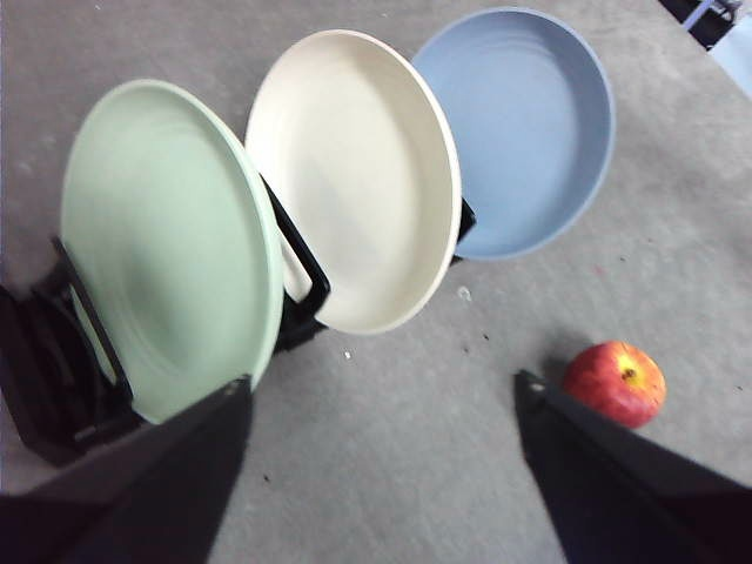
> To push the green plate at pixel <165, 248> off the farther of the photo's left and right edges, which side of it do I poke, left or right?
left
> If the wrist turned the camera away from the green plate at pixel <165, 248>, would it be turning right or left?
right
